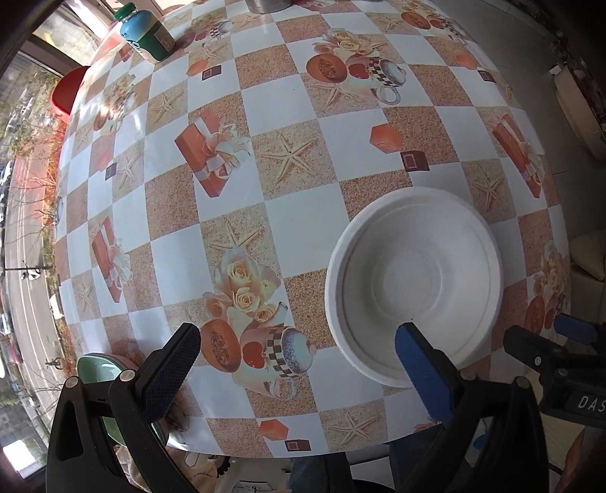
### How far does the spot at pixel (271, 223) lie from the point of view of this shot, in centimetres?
18.2 centimetres

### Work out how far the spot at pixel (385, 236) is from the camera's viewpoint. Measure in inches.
5.9 inches

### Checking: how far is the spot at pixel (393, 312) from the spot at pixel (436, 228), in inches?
2.8 inches

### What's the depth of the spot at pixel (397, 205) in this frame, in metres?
0.126 metres

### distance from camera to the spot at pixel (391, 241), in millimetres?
157 millimetres

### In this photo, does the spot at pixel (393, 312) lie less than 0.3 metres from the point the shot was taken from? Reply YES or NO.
YES

